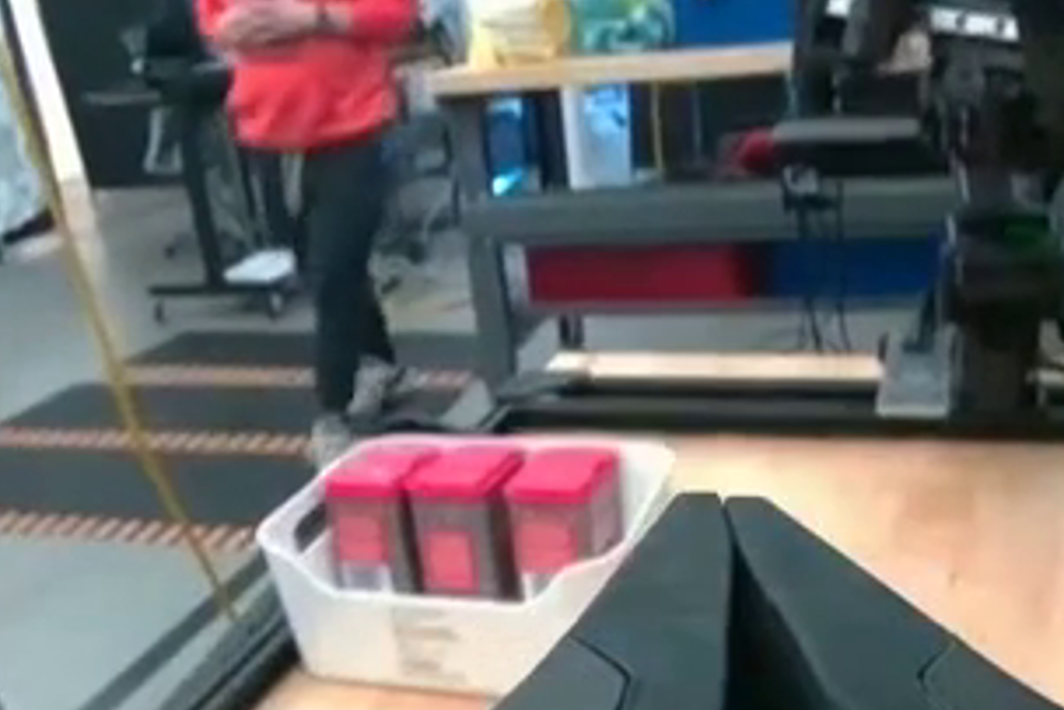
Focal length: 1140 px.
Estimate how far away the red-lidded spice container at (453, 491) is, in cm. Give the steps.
Actual span ≈ 5.1 cm
Edges: (414, 521), (505, 521)
Apparent span = 505 − 414 = 91 px
Distance = focal length × actual span ÷ apparent span = 1140 × 5.1 ÷ 91 = 63.9 cm
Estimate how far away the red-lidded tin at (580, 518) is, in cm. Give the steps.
Actual span ≈ 6.1 cm
Edges: (511, 525), (622, 515)
Apparent span = √((622 − 511)² + (525 − 515)²) = 111 px
Distance = focal length × actual span ÷ apparent span = 1140 × 6.1 ÷ 111 = 62.6 cm
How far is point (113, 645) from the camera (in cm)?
222.8
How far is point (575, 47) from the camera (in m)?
2.677
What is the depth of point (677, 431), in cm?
86.8
